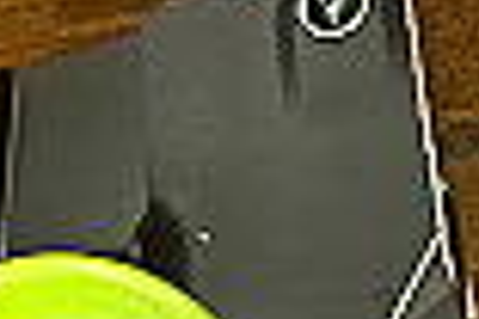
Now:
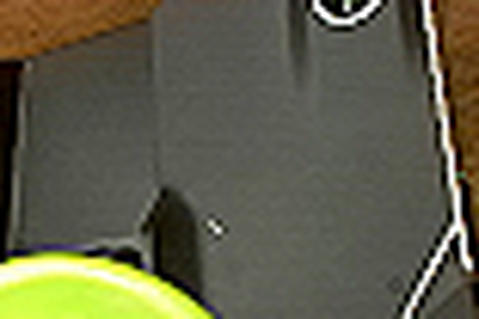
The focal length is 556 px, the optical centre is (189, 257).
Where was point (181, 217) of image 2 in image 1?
[169, 230]
